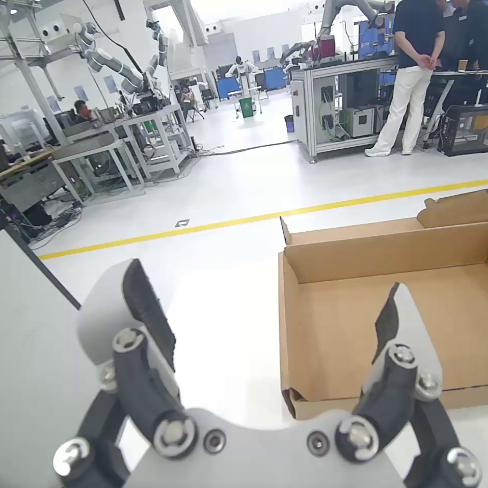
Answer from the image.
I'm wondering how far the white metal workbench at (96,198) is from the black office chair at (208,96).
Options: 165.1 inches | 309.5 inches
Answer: 165.1 inches
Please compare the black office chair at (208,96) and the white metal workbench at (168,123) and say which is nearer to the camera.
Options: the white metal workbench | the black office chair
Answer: the white metal workbench
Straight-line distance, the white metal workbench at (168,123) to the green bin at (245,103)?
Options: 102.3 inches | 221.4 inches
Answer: 102.3 inches
